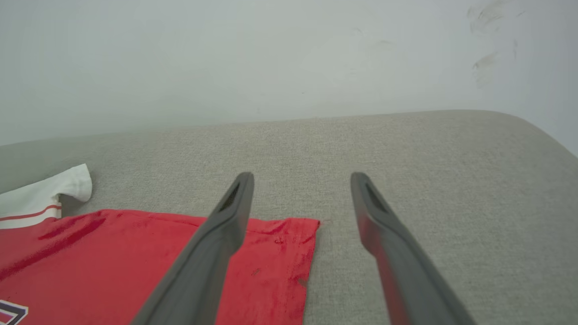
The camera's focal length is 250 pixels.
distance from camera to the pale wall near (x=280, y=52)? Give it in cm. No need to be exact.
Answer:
49 cm
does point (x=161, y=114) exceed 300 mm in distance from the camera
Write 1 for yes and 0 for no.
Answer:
1
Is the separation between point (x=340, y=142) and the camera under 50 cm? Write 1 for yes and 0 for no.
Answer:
1
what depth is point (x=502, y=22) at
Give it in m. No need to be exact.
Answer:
0.42 m
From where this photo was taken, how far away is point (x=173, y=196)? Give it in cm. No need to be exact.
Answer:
28 cm
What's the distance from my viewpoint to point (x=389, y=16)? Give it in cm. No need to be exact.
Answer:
43 cm
